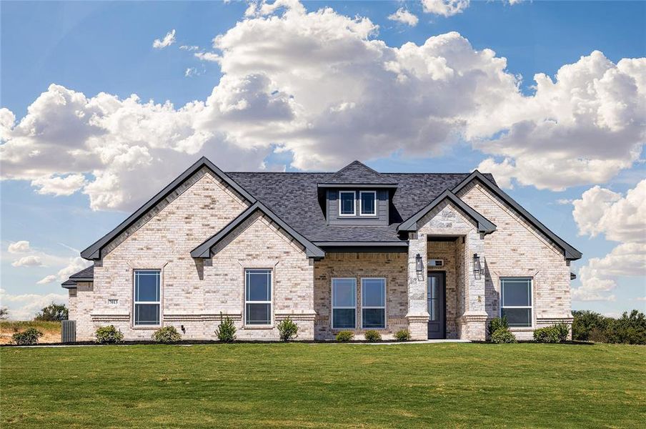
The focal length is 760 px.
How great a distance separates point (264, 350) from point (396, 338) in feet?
23.4

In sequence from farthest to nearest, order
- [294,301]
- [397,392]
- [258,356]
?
[294,301] > [258,356] > [397,392]

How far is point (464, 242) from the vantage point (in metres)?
30.8

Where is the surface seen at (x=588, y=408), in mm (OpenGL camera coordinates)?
(6048, -4420, -17234)

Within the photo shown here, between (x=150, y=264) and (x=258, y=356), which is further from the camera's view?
(x=150, y=264)

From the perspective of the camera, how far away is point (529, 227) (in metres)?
33.2

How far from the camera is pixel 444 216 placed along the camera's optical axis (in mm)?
30344

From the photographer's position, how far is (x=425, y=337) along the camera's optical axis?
30203 mm

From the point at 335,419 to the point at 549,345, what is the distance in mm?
15200

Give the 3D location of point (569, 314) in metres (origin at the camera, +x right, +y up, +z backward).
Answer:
(10.69, -4.33, -32.84)

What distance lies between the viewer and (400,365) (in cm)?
2233

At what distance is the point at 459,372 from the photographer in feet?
70.3

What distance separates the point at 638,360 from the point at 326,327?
1205cm

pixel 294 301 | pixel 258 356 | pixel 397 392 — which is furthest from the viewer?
pixel 294 301

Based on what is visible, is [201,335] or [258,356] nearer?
[258,356]

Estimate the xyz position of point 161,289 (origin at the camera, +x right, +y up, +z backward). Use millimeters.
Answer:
(-6560, -3026, -30656)

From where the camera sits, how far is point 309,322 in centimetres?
2967

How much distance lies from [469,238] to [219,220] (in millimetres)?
10358

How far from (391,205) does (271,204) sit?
5408mm

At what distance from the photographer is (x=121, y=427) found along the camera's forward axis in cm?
1468

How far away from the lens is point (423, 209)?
1185 inches

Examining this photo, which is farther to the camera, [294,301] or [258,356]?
[294,301]

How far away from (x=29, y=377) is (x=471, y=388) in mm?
11742
